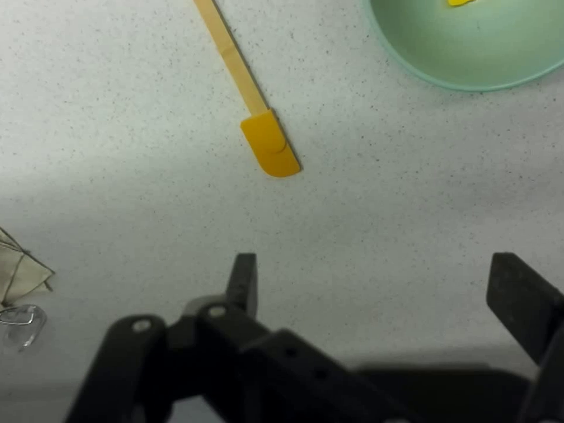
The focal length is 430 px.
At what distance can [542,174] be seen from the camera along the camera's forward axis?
40.5 centimetres

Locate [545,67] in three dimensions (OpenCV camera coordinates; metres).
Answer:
(0.173, -0.095, 0.282)

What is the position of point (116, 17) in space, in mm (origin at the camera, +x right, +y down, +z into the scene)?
(-144, -169, 377)

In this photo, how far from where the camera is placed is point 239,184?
451 millimetres

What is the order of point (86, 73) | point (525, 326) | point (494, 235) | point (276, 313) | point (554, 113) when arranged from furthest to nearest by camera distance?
1. point (276, 313)
2. point (494, 235)
3. point (86, 73)
4. point (554, 113)
5. point (525, 326)

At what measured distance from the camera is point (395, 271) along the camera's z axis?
48.5 cm

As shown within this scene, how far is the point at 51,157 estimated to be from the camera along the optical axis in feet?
1.51

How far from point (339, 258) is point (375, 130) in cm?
15.5

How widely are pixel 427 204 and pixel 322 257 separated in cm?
12.9

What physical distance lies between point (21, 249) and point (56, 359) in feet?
0.69

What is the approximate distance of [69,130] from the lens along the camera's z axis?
1.443 feet

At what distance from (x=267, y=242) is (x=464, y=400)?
15.89 inches

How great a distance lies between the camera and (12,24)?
0.39m

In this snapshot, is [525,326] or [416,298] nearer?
[525,326]

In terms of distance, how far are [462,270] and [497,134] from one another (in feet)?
0.52

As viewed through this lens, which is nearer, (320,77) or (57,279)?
(320,77)

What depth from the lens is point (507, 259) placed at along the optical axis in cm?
14.5

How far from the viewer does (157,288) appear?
544 millimetres

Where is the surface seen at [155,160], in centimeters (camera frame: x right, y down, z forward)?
(-13.1, -5.3, 44.7)

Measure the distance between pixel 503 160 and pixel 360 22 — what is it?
186 mm

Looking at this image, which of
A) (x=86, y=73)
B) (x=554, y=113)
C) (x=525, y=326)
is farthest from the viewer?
(x=86, y=73)

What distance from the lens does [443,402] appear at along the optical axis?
0.281 ft

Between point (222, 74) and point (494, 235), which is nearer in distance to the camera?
point (222, 74)
